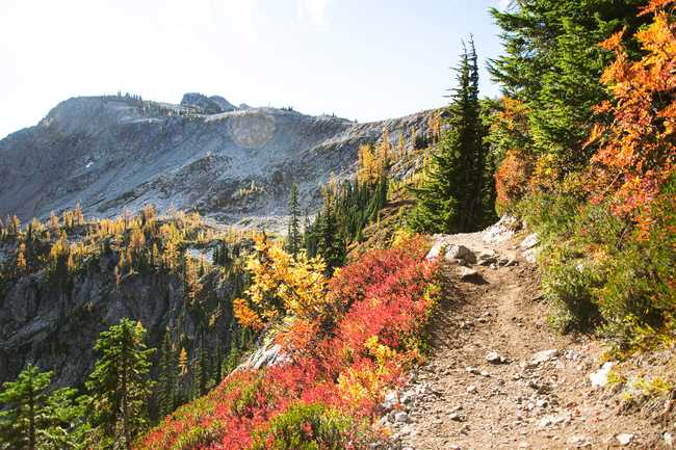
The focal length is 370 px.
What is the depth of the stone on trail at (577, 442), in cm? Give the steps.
Opposite edges: (566, 442), (591, 442)
Physical span ≈ 37.4 cm
Span in the image = 591 - 566 = 25 px
Distance from the camera = focal length × physical span / span in the image = 370 × 37.4 / 25 = 553.5 cm
